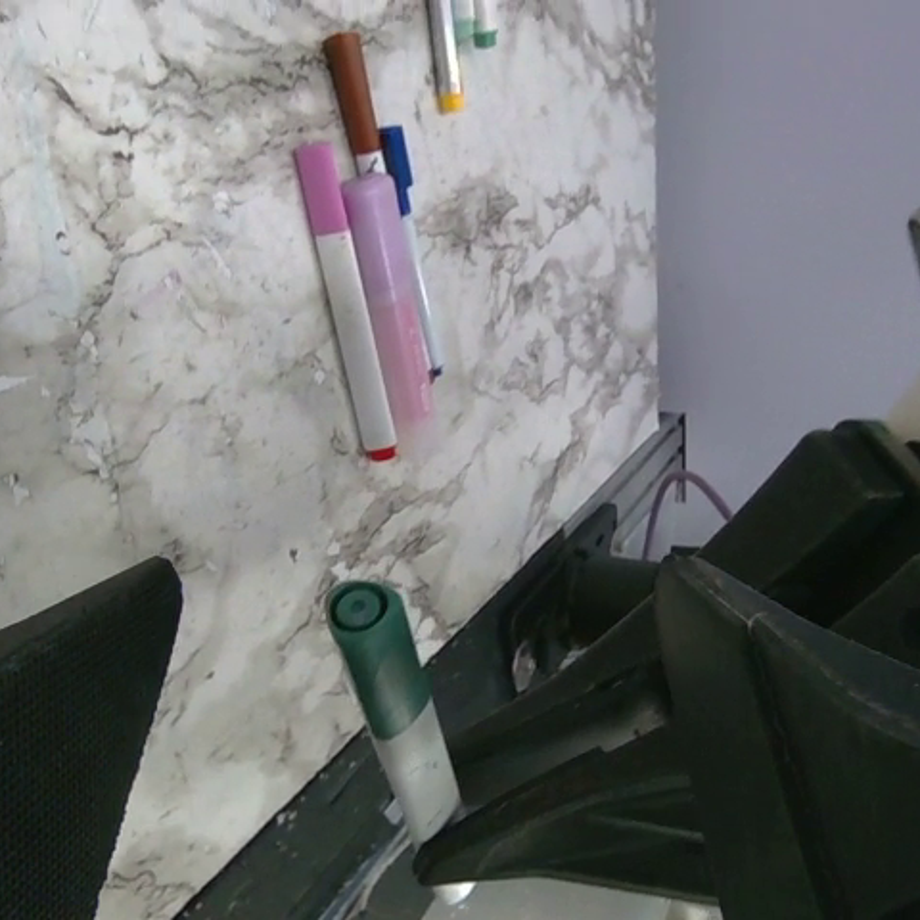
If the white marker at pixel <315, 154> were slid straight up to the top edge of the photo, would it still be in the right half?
No.
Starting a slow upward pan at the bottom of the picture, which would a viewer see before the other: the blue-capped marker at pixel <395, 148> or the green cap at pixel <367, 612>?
The green cap.
